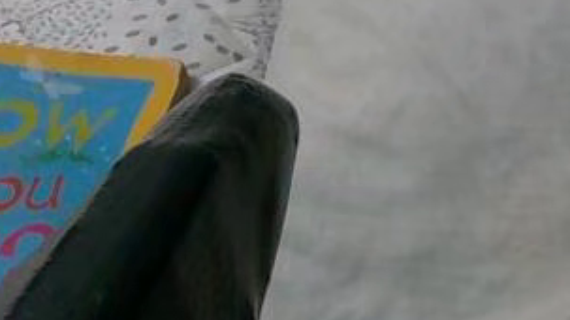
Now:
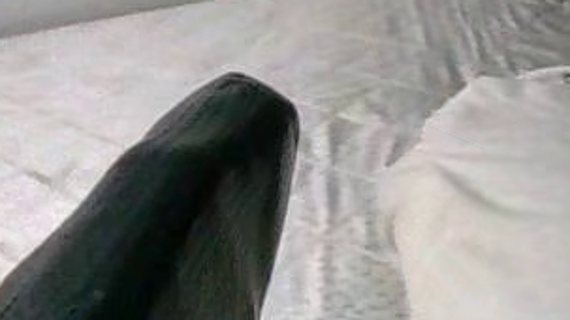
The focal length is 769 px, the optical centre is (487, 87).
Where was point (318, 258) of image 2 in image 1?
out of view
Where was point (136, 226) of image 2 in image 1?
on the gripper
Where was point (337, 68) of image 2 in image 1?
out of view
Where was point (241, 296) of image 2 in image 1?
on the gripper
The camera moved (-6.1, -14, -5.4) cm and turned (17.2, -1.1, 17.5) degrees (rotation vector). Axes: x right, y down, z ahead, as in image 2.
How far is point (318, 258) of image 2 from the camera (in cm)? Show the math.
Match in image 1: out of view, so can't triangulate
Depth: about 74.4 cm
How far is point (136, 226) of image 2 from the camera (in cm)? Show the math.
Match in image 1: it moves with the camera, so can't triangulate
Depth: about 6.5 cm
